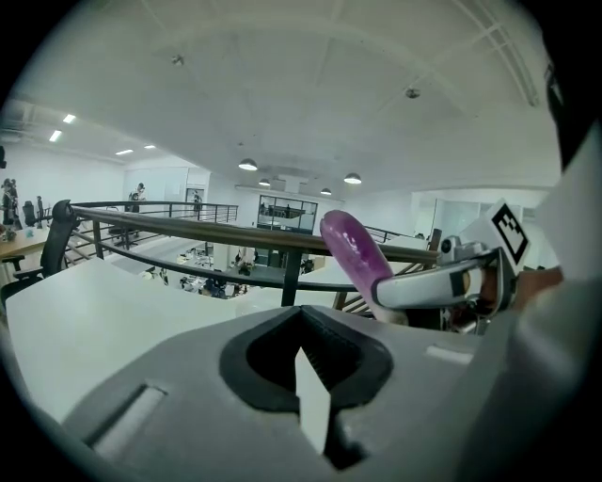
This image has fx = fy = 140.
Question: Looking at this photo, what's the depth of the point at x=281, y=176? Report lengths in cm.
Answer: 681.6 centimeters

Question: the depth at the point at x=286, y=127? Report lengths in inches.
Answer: 141.8 inches

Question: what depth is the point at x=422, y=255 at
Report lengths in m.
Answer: 0.721 meters

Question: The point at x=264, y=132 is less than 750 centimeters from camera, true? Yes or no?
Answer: Yes

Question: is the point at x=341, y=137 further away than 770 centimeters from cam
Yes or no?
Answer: No

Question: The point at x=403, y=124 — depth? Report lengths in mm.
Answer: 2362 millimeters

